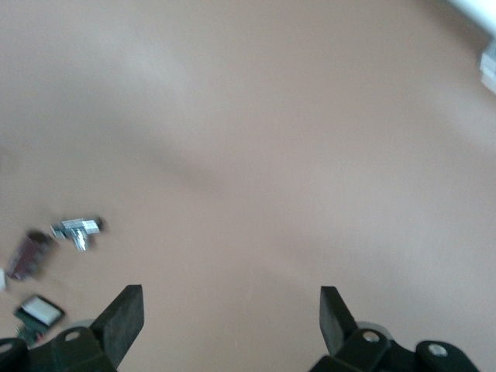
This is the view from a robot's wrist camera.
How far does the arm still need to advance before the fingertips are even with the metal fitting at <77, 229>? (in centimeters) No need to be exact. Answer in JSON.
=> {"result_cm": 22}
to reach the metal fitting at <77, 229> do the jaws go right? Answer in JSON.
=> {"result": false}
